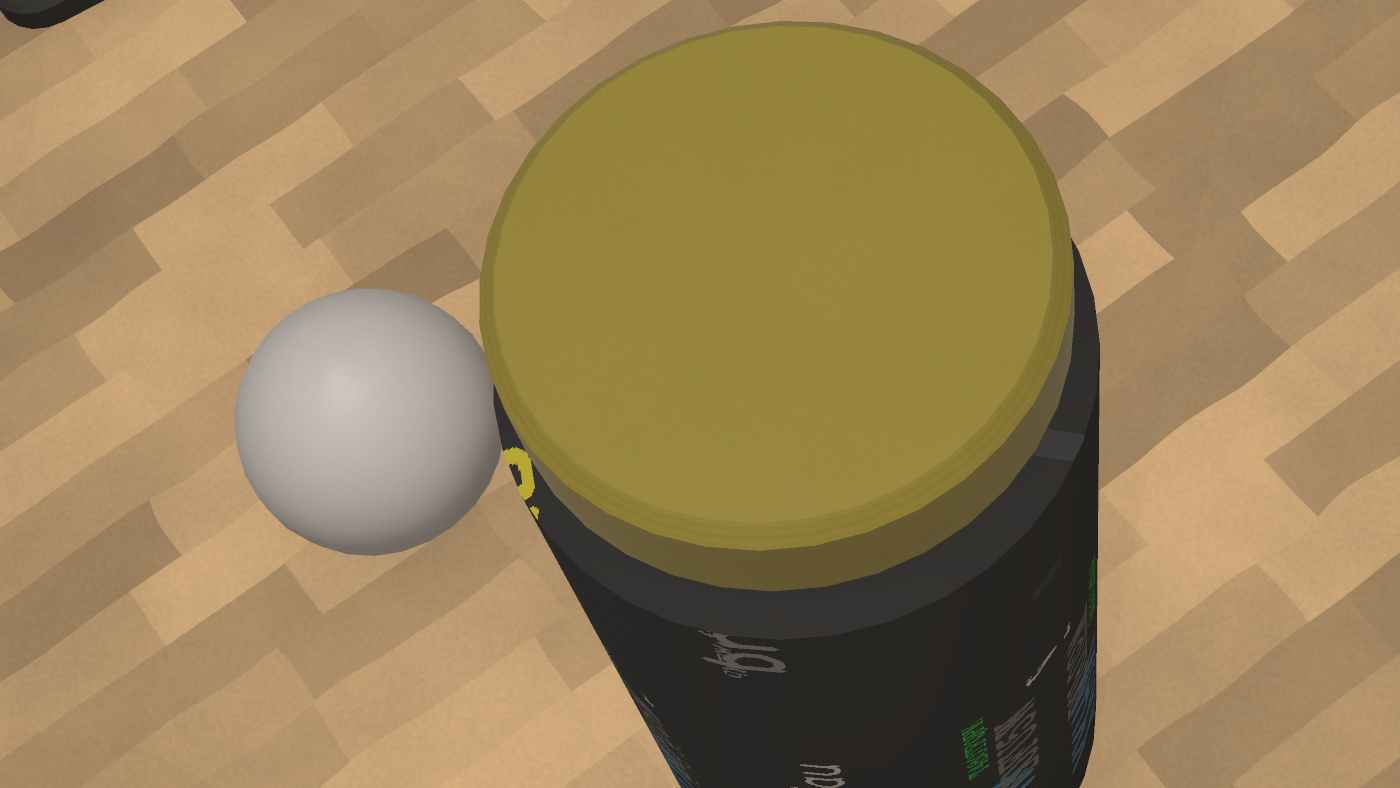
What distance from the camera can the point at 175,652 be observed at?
0.39 meters

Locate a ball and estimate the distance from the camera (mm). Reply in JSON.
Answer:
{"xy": [368, 421], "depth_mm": 360}

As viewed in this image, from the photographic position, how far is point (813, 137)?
0.798 ft

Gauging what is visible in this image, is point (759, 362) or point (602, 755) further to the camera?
point (602, 755)

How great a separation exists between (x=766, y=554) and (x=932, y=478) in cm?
1.7

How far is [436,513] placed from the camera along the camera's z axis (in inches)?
14.60

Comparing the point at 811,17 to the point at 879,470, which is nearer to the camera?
the point at 879,470

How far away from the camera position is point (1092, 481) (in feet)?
0.87

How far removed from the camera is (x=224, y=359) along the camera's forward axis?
416mm

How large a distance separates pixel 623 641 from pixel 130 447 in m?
0.17

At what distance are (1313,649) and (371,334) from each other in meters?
0.15

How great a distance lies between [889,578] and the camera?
9.43 inches

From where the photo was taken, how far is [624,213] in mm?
243

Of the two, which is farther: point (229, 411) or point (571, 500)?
point (229, 411)

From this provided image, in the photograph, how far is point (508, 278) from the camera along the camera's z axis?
0.24 metres

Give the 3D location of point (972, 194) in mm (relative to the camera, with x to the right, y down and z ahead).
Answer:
(27, -20, 238)

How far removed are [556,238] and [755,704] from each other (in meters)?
0.06

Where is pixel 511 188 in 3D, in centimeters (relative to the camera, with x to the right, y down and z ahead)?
(-2.0, -2.1, 24.7)
